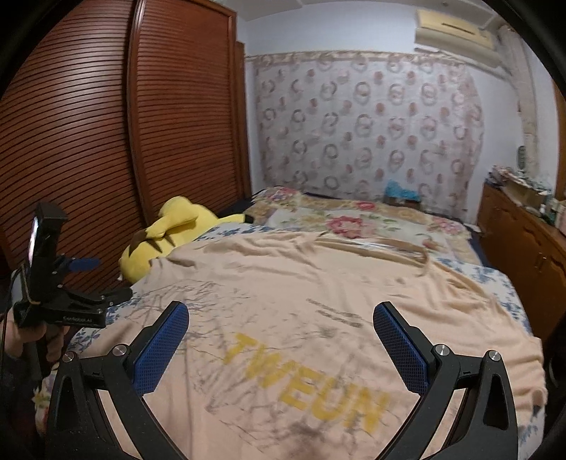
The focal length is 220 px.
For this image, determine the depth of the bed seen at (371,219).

It's 118.2 centimeters away.

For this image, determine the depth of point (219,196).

It's 131.9 centimeters away.

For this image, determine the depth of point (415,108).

It's 142.1 centimeters away.

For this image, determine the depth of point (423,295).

It's 25.8 centimeters away.

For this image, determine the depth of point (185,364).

It's 19.5 centimeters away.

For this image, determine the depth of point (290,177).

It's 228.7 centimeters away.

